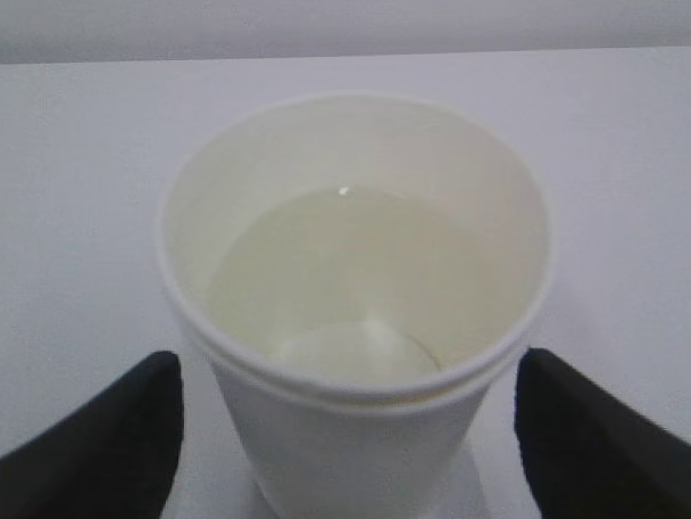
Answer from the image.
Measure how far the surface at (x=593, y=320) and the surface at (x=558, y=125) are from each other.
~128 millimeters
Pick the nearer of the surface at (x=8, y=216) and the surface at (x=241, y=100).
the surface at (x=8, y=216)
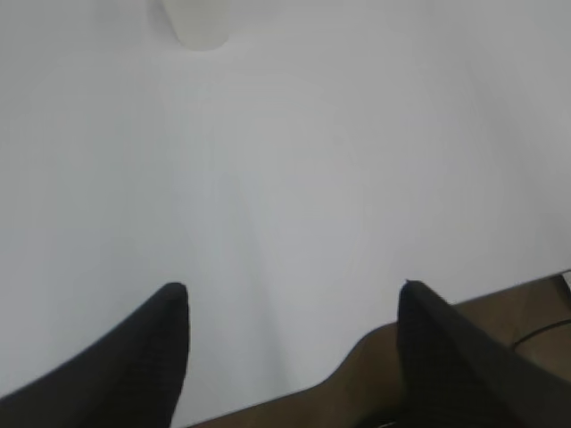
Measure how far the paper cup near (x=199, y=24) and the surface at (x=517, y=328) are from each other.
~374 millimeters
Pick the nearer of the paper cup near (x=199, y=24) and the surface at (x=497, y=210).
the surface at (x=497, y=210)
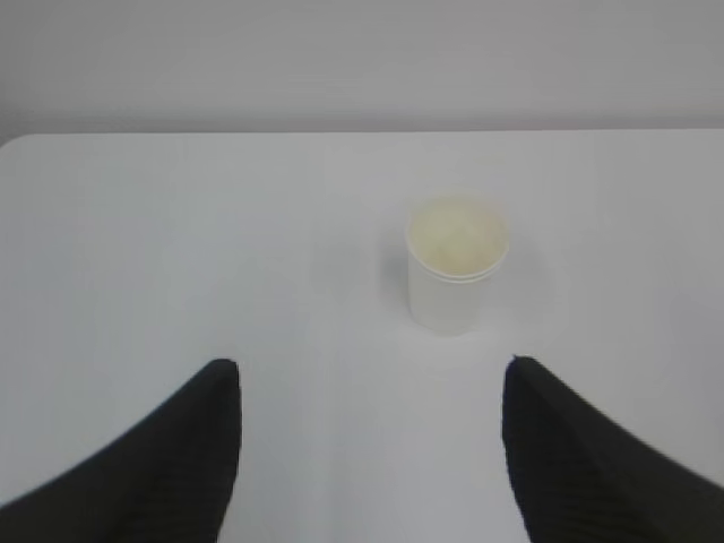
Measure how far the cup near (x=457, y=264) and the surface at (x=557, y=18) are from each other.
~265 millimeters
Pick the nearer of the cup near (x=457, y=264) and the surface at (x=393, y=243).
the cup near (x=457, y=264)
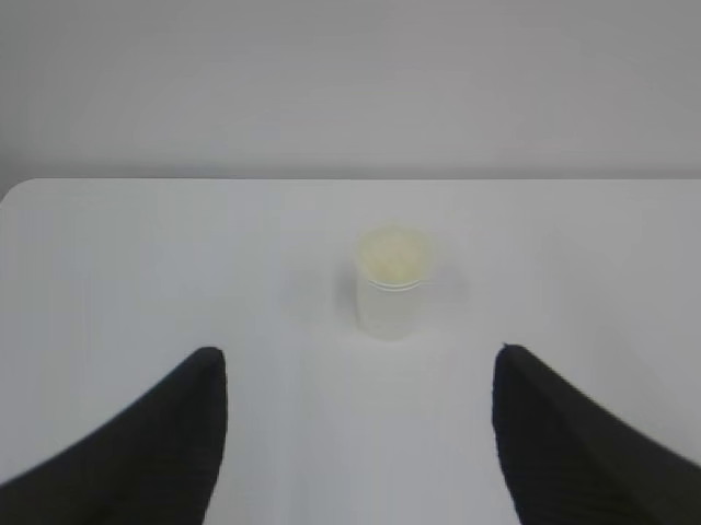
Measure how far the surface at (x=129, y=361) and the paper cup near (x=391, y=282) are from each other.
~228 millimeters
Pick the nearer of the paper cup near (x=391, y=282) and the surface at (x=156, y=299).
the paper cup near (x=391, y=282)
